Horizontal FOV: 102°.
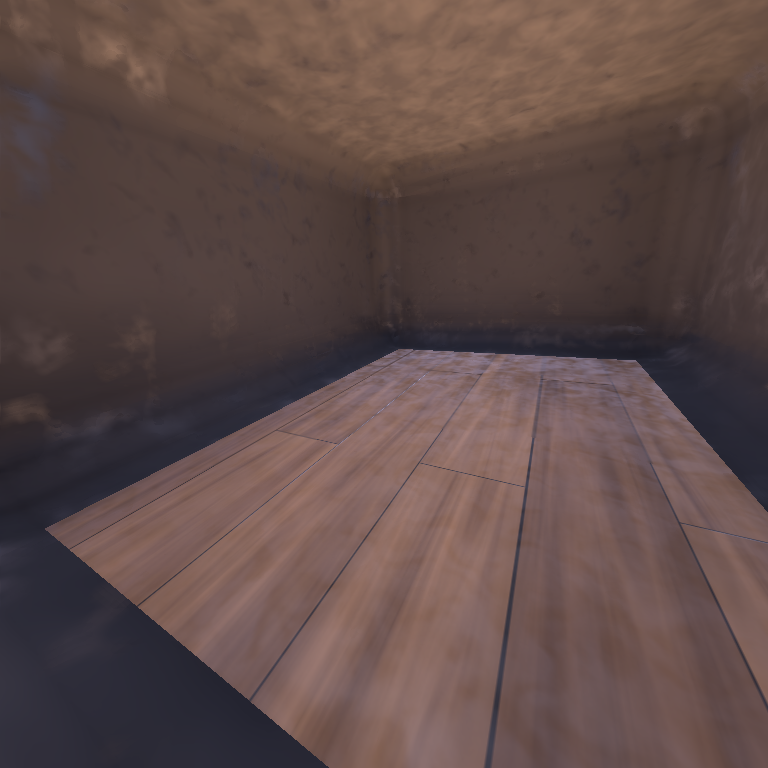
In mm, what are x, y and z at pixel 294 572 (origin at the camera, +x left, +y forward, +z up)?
(76, 262, -161)

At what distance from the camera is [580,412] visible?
0.516 meters

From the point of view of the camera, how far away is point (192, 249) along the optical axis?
1.750 feet

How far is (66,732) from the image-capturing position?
6.27 inches

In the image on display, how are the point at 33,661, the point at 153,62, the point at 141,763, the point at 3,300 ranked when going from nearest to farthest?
the point at 141,763 → the point at 33,661 → the point at 3,300 → the point at 153,62

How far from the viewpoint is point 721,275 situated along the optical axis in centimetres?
62.9

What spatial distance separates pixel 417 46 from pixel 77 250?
56.6cm

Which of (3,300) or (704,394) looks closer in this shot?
(3,300)

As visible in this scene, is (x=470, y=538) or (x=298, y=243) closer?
(x=470, y=538)

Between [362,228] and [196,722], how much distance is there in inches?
41.86

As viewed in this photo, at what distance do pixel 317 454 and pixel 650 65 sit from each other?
87.9 cm

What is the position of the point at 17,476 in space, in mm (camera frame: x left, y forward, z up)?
(432, 362, -109)

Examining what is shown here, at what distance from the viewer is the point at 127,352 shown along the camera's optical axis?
1.526ft

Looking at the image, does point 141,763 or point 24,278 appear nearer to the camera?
point 141,763

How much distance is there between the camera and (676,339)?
0.750 m

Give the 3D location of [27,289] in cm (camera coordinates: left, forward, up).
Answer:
(43.0, 37.1, 11.4)

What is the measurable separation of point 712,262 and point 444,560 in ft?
2.877

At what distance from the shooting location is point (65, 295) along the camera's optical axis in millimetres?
400

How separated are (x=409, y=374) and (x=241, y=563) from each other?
0.573 metres

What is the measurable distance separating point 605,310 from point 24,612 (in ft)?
3.754

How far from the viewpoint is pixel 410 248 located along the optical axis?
1050 mm

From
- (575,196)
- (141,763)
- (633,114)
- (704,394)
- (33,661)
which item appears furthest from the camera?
(575,196)

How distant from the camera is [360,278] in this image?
100.0cm
